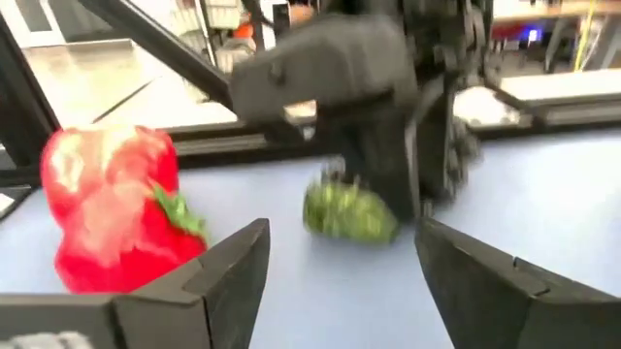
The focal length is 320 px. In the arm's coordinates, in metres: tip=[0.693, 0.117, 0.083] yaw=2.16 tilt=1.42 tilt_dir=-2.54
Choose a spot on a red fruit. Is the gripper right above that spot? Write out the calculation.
Red fruit: pixel (116, 208)
Going straight down, the gripper lands at: (352, 343)
Offset right in the picture ≈ -0.096 m
Offset up in the picture ≈ 0.025 m
Picture right, in the arm's axes = (cos(yaw), sin(yaw)) = (cos(2.16), sin(2.16)) = (-0.556, 0.831)
Picture up, in the arm's axes = (-sin(yaw), cos(yaw)) = (-0.831, -0.556)
Move = offset right × picture right + offset up × picture up = -0.096 × (-0.556, 0.831) + 0.025 × (-0.831, -0.556) = (0.033, -0.094) m
Target = tip + move = (0.693, 0.117) + (0.033, -0.094) = (0.726, 0.023) m
Distance to move = √(0.033² + (-0.094)²) = 0.100 m
Lined up (within 0.02 m)? 0.100 ≥ 0.02, so no
